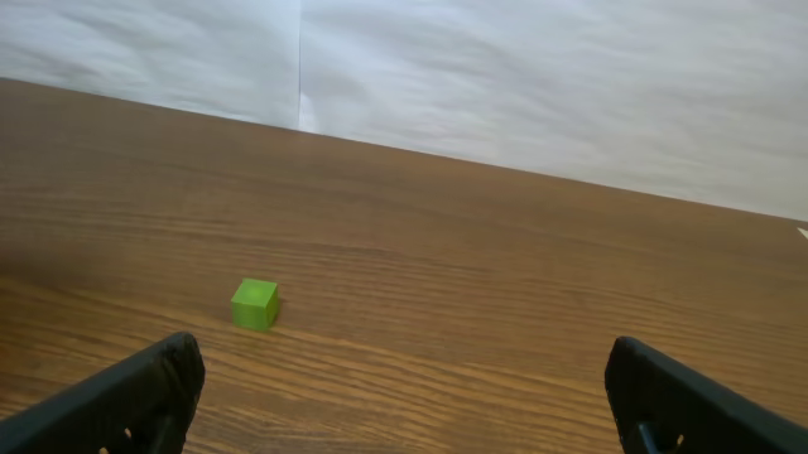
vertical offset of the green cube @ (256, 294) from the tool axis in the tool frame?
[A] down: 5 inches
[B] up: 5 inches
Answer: A
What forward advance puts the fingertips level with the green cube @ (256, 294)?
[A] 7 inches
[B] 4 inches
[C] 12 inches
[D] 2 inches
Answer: A
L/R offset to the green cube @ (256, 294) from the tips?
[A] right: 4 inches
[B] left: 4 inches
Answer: B
